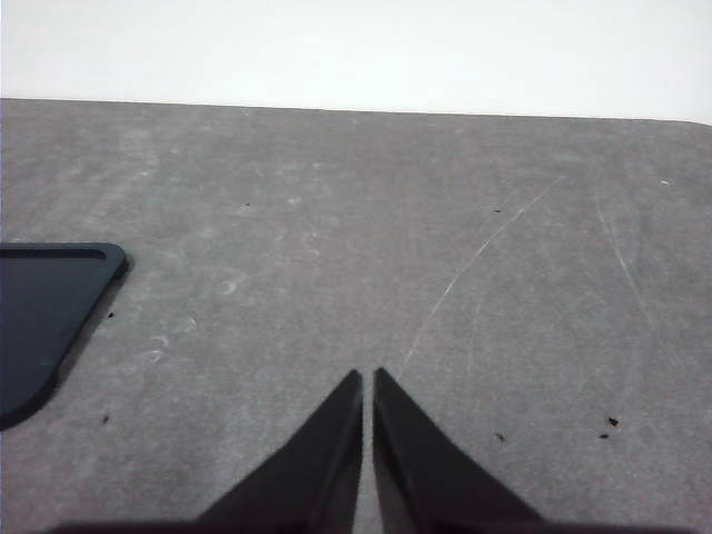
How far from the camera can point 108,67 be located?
634 mm

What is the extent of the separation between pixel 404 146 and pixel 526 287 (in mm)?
278

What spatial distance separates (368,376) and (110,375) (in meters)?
0.14

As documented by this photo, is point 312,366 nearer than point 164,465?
No

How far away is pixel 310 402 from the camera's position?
0.27m

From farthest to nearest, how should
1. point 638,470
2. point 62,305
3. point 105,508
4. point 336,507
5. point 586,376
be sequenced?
1. point 62,305
2. point 586,376
3. point 638,470
4. point 105,508
5. point 336,507

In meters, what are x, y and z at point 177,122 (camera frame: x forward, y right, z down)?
(0.604, -0.225, -0.171)

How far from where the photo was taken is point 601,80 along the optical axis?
663 millimetres

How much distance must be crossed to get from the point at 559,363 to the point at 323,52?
0.50 m

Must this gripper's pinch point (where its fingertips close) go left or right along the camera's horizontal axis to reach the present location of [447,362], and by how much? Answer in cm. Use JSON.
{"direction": "right", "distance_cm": 4.8}

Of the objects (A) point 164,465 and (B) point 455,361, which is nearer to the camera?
(A) point 164,465

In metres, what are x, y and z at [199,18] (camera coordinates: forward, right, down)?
(0.607, -0.199, -0.298)

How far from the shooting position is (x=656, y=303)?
0.35m

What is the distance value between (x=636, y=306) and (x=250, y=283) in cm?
26.7

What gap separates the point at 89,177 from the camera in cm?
47.2

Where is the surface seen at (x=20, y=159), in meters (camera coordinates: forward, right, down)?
(0.498, -0.341, -0.105)

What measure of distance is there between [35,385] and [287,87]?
1.632 ft

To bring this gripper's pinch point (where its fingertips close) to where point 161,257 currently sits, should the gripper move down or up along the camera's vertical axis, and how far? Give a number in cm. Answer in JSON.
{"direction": "up", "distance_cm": 3.6}

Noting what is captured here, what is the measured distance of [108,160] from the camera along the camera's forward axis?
505mm

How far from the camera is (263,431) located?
0.819 feet

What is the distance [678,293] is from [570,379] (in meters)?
0.14

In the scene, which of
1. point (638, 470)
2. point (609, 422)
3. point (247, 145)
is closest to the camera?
point (638, 470)

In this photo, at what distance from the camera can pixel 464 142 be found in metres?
0.59

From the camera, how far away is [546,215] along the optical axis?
453 millimetres

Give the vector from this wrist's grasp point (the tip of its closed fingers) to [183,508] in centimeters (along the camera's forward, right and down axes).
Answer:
(9.2, -7.9, 7.5)

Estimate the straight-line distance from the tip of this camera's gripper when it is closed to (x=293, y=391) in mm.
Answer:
159
